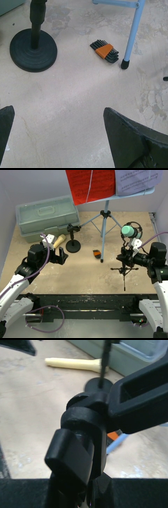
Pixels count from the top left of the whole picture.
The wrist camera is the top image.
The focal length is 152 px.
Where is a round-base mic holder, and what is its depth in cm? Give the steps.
Location: (33, 50)
Opposite edges: (11, 41), (47, 33)
Span in the image = √((47 − 11)² + (41 − 33)²) = 37 px
True span ≈ 8.8 cm
Distance from the camera = focal length × true span ÷ span in the image = 152 × 8.8 ÷ 37 = 36.2 cm
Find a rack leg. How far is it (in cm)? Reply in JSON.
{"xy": [131, 35], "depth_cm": 34.0}
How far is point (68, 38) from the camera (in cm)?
39.5
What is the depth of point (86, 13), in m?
0.436
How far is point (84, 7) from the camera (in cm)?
44.0
